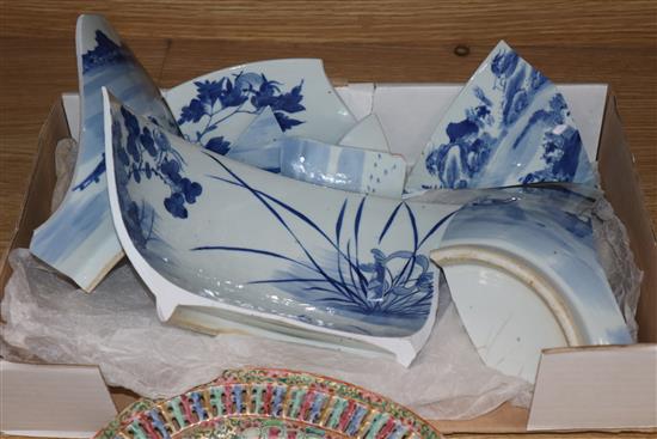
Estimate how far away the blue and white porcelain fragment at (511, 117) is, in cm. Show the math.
Edge pixels: (408, 177), (594, 176)
Real span ≈ 15.8 cm
Span in the image = √((594 − 408)² + (177 − 176)²) = 186 px
Focal length ≈ 1450 px
Depth = focal length × real span ÷ span in the image = 1450 × 15.8 ÷ 186 = 123.2 cm
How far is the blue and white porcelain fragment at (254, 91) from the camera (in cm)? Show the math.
Edge pixels: (174, 115), (342, 99)
Real span ≈ 14.6 cm
Span in the image = √((342 − 174)² + (115 − 99)²) = 169 px
Depth = focal length × real span ÷ span in the image = 1450 × 14.6 ÷ 169 = 125.3 cm
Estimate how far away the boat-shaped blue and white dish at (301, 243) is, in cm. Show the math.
Edge pixels: (109, 197), (437, 308)
Real span ≈ 27.3 cm
Span in the image = √((437 − 109)² + (308 − 197)²) = 346 px
Depth = focal length × real span ÷ span in the image = 1450 × 27.3 ÷ 346 = 114.4 cm
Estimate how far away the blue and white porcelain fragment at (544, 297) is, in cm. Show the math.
Edge pixels: (463, 206), (533, 382)
Real span ≈ 14.5 cm
Span in the image = √((533 − 463)² + (382 − 206)²) = 189 px
Depth = focal length × real span ÷ span in the image = 1450 × 14.5 ÷ 189 = 111.2 cm
